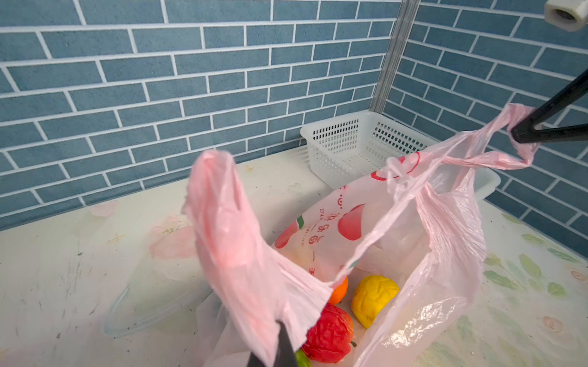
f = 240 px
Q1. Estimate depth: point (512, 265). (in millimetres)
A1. 498 mm

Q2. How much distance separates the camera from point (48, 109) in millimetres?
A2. 386 mm

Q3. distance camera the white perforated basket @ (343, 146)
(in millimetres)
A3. 712 mm

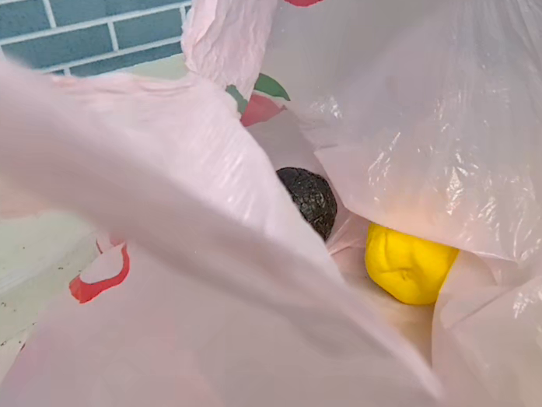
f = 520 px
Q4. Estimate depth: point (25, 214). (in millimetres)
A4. 449 mm

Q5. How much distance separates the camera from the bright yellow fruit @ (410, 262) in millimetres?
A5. 321 mm

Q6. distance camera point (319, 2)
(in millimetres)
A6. 254 mm

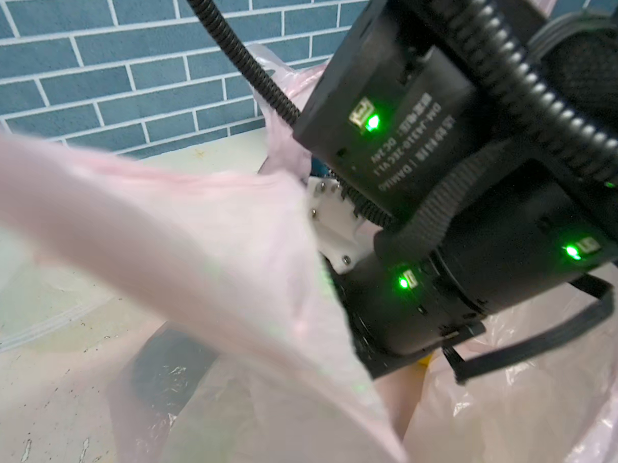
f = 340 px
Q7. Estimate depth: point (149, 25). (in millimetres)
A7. 552 mm

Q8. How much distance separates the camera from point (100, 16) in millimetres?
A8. 513 mm

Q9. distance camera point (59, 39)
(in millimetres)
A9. 498 mm

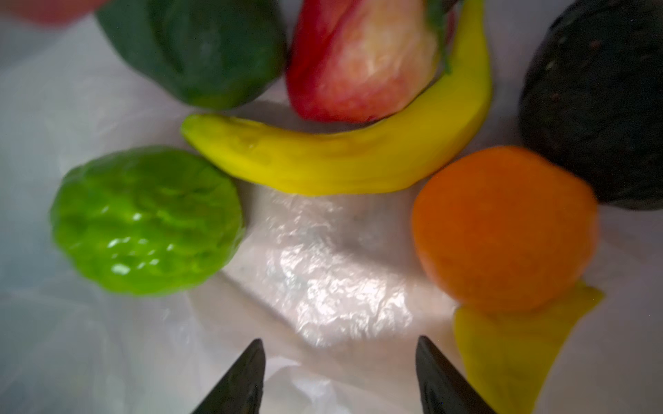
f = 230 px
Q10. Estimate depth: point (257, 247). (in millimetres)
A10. 157 mm

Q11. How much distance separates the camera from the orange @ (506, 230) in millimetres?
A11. 82 mm

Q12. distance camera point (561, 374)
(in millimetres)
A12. 129 mm

